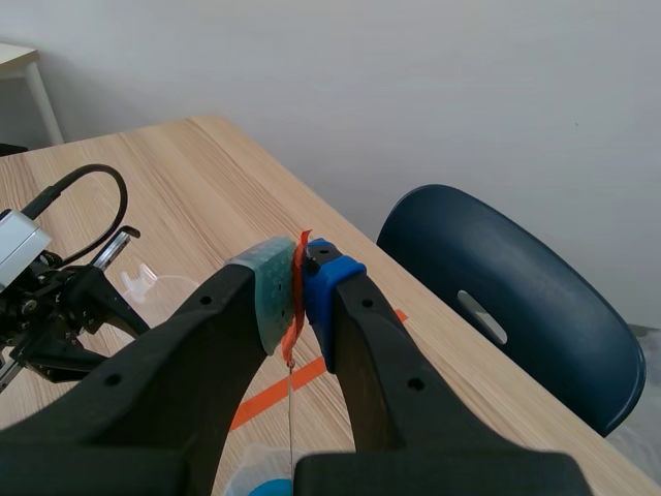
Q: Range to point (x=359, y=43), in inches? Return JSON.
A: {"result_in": 39.1}
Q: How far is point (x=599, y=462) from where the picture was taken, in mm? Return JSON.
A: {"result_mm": 430}
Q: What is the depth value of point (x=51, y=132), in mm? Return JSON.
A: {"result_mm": 1320}
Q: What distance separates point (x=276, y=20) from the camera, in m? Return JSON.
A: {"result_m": 1.002}
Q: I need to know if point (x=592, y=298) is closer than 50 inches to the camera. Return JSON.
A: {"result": true}
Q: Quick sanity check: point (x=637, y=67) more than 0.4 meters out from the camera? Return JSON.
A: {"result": true}
